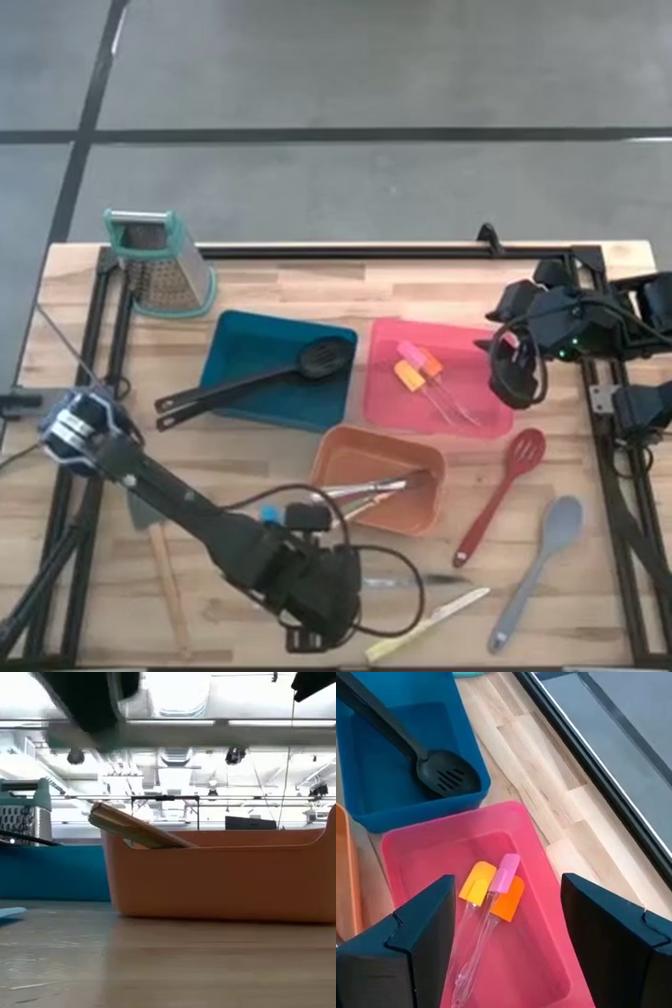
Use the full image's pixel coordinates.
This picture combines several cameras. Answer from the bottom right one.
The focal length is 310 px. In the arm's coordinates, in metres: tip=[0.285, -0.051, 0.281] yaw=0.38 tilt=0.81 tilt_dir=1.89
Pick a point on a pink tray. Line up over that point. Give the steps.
Pink tray: at (543, 914)
Going straight down, the gripper lands at: (480, 956)
Gap right in the picture ≈ 0.083 m
Gap up in the picture ≈ 0.052 m
Picture right, in the arm's axes = (cos(yaw), sin(yaw)) = (cos(0.38), sin(0.38)) = (0.929, 0.371)
Picture up, in the arm's axes = (-sin(yaw), cos(yaw)) = (-0.371, 0.929)
Move = gap right * picture right + gap up * picture up = 0.083 * (0.929, 0.371) + 0.052 * (-0.371, 0.929) = (0.058, 0.079) m
Target = tip + move = (0.285, -0.051) + (0.058, 0.079) = (0.343, 0.028) m
Length of the move = sqrt(0.058^2 + 0.079^2) = 0.098 m
Lined up before the move (within 0.02 m)? 0.098 >= 0.02, so no
